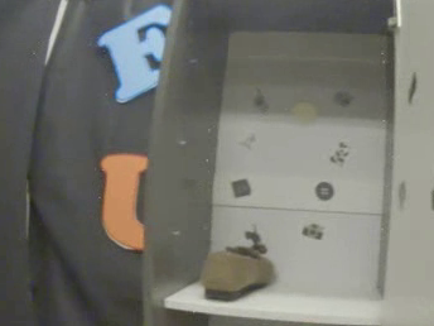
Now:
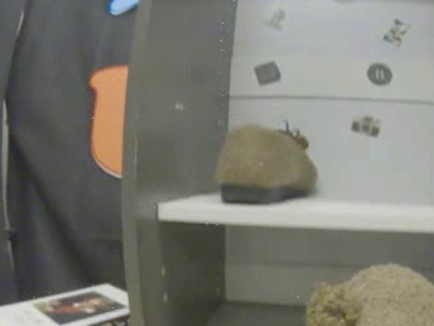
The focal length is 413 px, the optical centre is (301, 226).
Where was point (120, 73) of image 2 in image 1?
[128, 166]
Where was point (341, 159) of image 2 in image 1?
[293, 258]
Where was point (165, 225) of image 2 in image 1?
[169, 311]
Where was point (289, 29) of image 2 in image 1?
[258, 150]
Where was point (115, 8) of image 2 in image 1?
[120, 96]
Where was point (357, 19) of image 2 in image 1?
[311, 142]
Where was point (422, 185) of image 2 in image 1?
[350, 278]
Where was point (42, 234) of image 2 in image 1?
[59, 288]
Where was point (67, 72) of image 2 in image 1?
[80, 151]
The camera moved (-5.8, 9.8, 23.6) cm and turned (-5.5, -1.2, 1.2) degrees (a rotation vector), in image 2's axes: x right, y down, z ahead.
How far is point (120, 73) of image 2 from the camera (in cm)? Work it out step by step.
In image 1: (128, 166)
Lens distortion: too large to triangulate
Depth by eye ≈ 85.6 cm
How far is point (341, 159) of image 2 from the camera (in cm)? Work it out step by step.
In image 1: (293, 258)
Lens distortion: too large to triangulate
Depth by eye ≈ 60.9 cm
